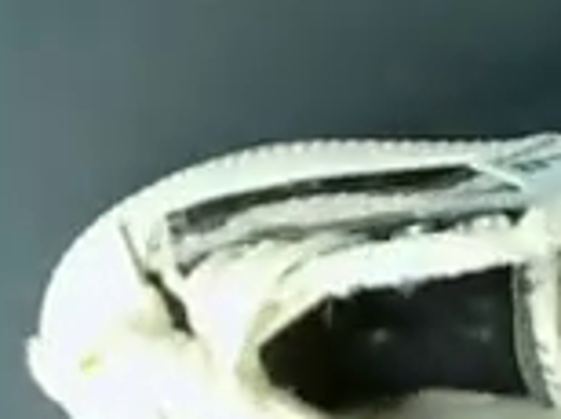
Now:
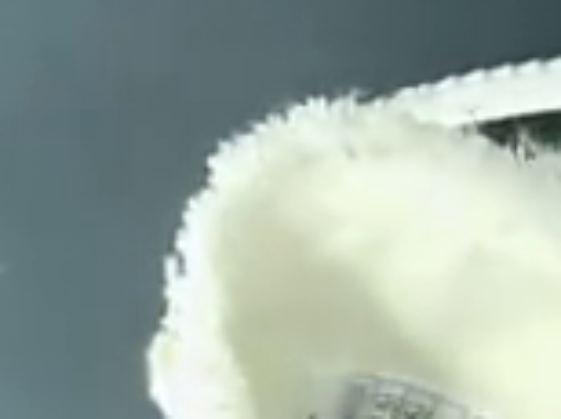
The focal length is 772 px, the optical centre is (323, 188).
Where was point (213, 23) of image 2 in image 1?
[36, 138]
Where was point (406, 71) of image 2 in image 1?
[162, 165]
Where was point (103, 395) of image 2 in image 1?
out of view
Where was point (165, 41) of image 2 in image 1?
[6, 152]
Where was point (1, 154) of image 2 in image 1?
out of view
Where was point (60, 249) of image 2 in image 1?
out of view
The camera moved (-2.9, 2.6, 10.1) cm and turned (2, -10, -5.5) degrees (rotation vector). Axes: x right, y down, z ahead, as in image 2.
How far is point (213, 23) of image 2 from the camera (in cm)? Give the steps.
Same point in image 1: (36, 138)
Lens distortion: too large to triangulate
Depth by eye: about 20.2 cm
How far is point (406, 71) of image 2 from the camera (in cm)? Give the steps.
Same point in image 1: (162, 165)
Lens distortion: small
Without the rotation = (162, 165) rotated by (-2, 10, 5.5) degrees = (300, 184)
Disparity in y = 184 - 71 = 113 px
Pixels from centre = 184 - 188 = -4 px
Depth = (focal length * move down - pixels from centre * move ahead) / disparity = (772 * 2.6 - (-4) * 10.1) / 113 = (2007.2 - (-40.4)) / 113 = 2047.6 / 113 = 18.1 cm
